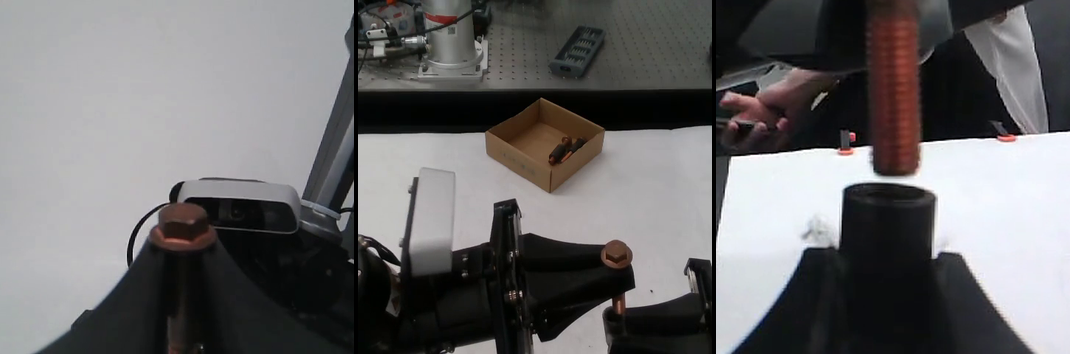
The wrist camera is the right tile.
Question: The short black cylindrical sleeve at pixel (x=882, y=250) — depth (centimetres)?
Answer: 10.9 centimetres

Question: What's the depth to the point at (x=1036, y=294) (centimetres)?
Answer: 44.9 centimetres

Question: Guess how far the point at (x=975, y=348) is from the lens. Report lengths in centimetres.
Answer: 8.6 centimetres

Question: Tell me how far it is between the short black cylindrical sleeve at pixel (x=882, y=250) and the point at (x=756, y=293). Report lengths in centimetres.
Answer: 36.7 centimetres

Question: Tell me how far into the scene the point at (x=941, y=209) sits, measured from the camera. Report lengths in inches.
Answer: 22.7 inches

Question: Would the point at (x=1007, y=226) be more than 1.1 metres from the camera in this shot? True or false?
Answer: false

